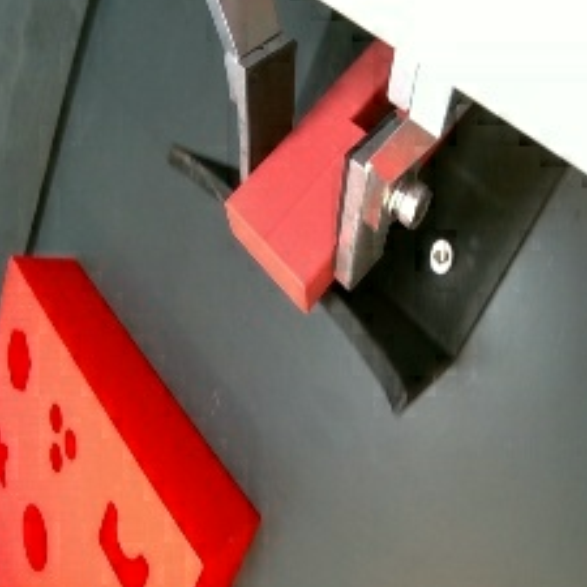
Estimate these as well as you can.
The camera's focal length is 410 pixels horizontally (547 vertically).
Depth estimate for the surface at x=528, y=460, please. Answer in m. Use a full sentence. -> The z-distance from the camera to the surface at x=528, y=460 is 0.169m.
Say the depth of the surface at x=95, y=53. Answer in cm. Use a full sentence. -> From the viewpoint of this photo, the surface at x=95, y=53 is 32.0cm away.
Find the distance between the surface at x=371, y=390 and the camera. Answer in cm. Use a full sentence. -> In this image, the depth of the surface at x=371, y=390 is roughly 20.4cm.
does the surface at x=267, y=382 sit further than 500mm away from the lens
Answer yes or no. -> No
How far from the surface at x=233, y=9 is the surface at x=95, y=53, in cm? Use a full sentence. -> The direct distance between the surface at x=95, y=53 and the surface at x=233, y=9 works out to 25.1cm.
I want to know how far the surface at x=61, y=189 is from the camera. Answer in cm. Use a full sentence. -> The range from the camera to the surface at x=61, y=189 is 34.7cm.
